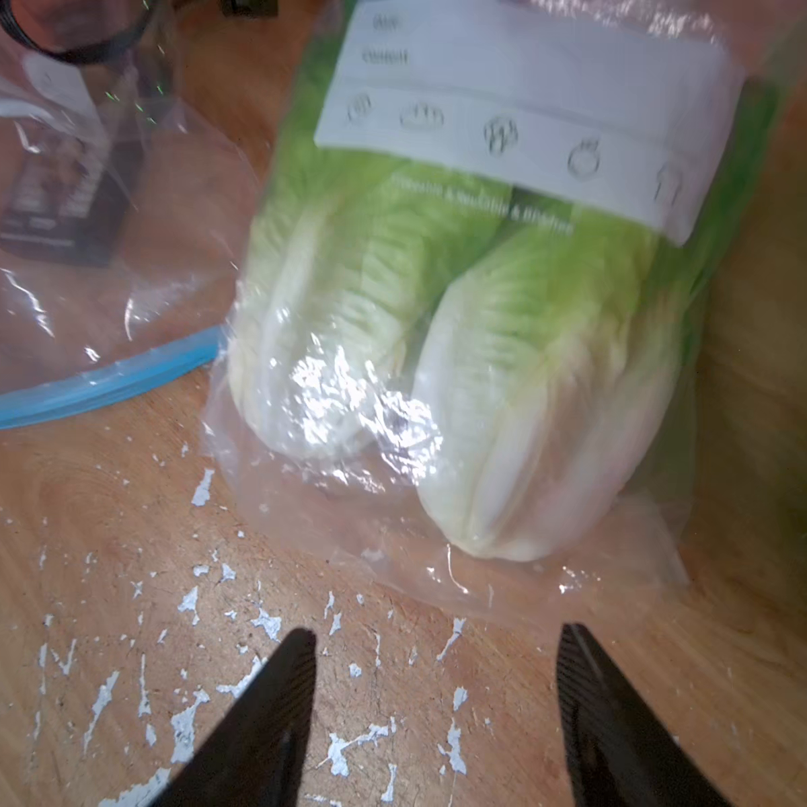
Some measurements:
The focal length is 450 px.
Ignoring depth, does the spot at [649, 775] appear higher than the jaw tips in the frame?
no

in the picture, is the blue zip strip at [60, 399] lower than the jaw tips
no

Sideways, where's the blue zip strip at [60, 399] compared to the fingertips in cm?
19.2 left

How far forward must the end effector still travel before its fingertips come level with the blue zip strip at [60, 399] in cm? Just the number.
13.7

